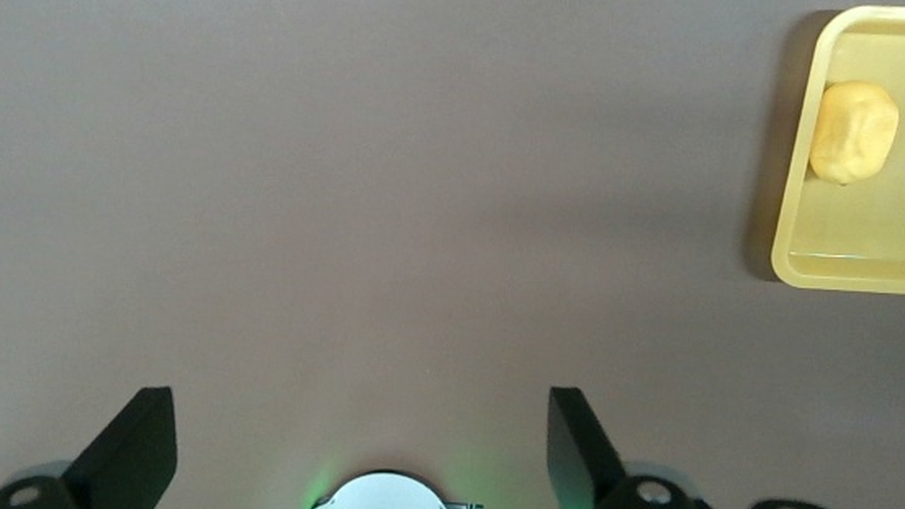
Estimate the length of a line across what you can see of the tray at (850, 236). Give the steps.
Real size ≈ 26.0 cm
Edges: (846, 12), (846, 288)
Size in pixels = 288 - 12 = 276 px
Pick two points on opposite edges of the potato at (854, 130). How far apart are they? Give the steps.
Real size ≈ 8.8 cm
Edges: (844, 183), (865, 82)
Size in pixels = √((865 - 844)² + (183 - 82)²) = 103 px
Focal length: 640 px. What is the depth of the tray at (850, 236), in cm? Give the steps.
Distance from the camera = focal length · real size / size in pixels = 640 · 26.0 / 276 = 60.3 cm
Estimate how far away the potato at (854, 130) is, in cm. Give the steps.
Distance from the camera = focal length · real size / size in pixels = 640 · 8.8 / 103 = 54.7 cm
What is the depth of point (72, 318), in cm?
70.0
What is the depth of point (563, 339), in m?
0.66
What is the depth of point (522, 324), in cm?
65.8
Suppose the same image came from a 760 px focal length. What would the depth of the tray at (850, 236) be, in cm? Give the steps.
Distance from the camera = focal length · real size / size in pixels = 760 · 26.0 / 276 = 71.6 cm
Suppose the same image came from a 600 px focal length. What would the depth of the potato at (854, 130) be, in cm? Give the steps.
Distance from the camera = focal length · real size / size in pixels = 600 · 8.8 / 103 = 51.3 cm
